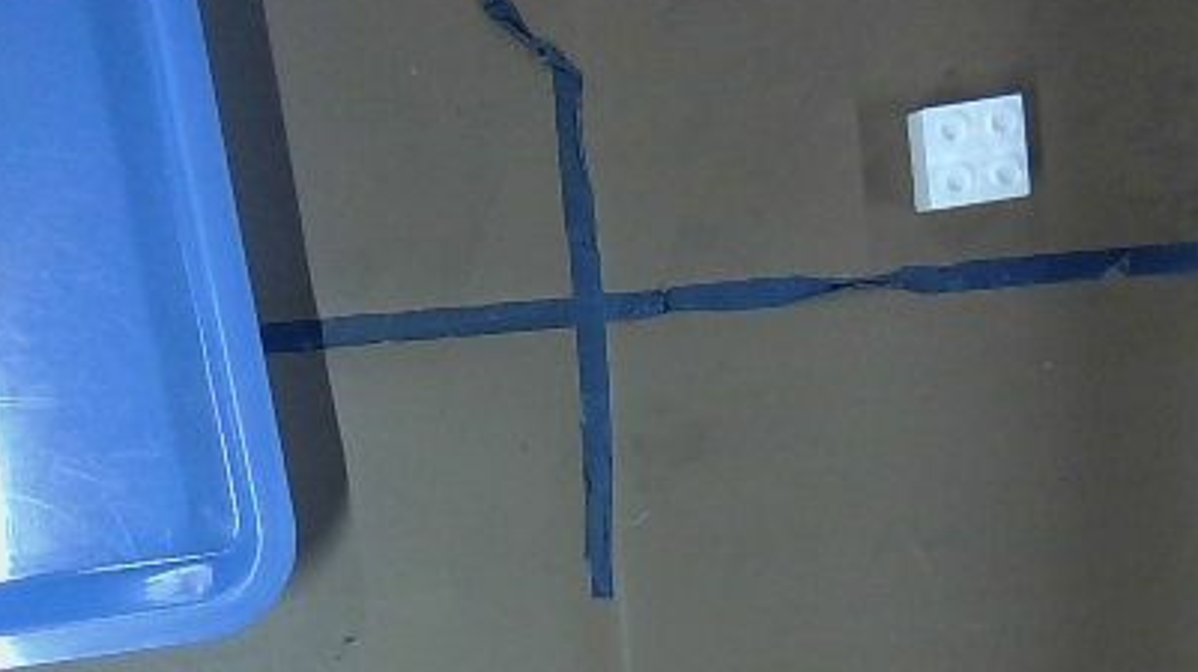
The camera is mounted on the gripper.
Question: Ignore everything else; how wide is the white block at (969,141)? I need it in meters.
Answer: Somewhere near 0.035 meters.

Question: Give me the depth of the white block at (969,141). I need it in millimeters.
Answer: 439 millimeters or so.

